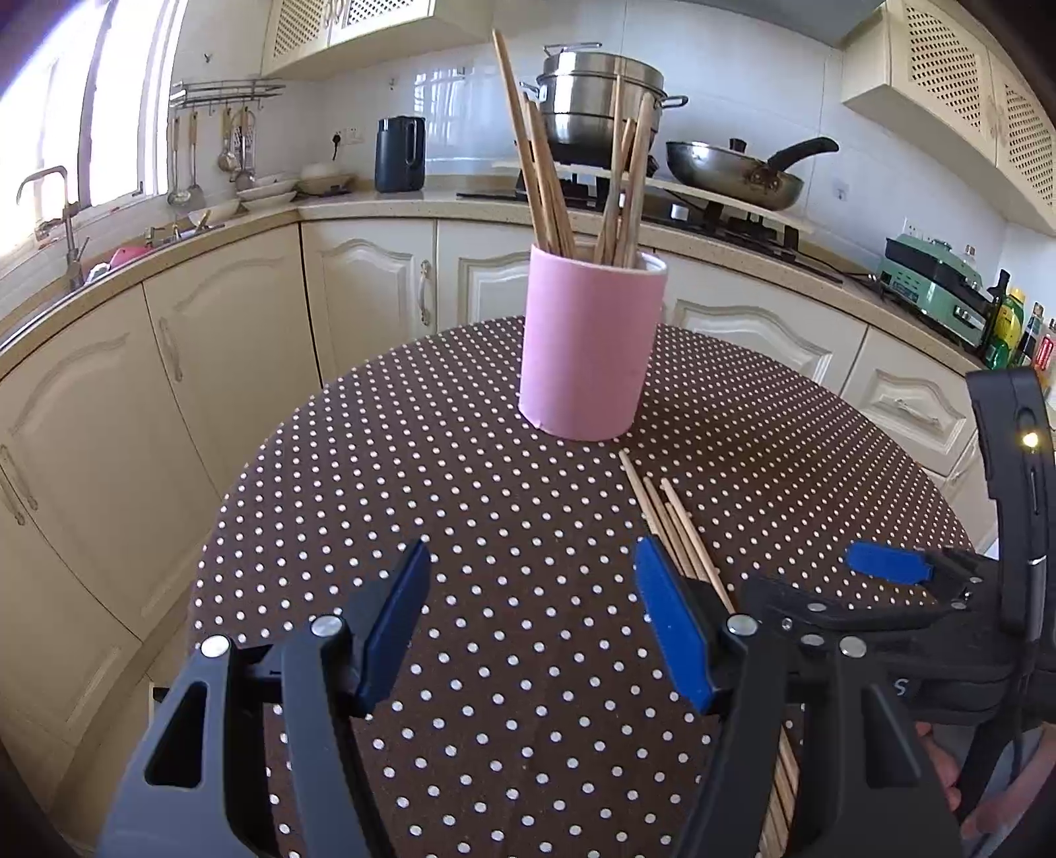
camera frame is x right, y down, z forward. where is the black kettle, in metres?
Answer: (-0.348, -0.819, 0.819)
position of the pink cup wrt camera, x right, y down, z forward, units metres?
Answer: (0.032, -0.064, 0.208)
